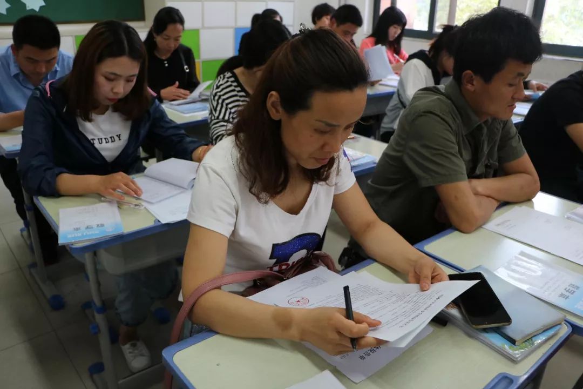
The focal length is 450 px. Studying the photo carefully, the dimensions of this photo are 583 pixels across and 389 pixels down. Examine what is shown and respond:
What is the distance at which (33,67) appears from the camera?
2416 mm

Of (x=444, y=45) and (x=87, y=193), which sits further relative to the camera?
(x=444, y=45)

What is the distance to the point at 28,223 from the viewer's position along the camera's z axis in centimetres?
232

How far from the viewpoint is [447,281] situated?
39.6 inches

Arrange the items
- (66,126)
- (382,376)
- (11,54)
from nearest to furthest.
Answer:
(382,376) → (66,126) → (11,54)

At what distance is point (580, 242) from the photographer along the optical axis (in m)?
1.31

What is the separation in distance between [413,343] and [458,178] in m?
0.62

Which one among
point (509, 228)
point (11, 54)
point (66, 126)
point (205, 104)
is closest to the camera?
point (509, 228)

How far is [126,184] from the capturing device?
1.54m

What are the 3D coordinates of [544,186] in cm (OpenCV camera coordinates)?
(131, -4, 230)

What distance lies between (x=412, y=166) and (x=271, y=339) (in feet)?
2.57

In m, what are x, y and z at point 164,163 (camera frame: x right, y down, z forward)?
(-0.51, -0.13, 1.80)

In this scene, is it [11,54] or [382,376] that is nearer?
[382,376]

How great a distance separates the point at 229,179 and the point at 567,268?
0.92m

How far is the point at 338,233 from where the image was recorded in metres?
2.88

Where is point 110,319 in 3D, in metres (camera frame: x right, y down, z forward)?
(-0.84, 0.58, 2.08)

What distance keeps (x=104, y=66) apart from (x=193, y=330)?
104cm

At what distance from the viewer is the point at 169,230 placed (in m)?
1.63

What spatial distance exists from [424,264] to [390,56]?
3870 millimetres

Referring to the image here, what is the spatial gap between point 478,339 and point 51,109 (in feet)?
5.20

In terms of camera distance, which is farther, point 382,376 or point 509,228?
point 509,228

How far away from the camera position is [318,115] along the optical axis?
2.98 feet

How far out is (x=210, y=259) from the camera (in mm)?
946
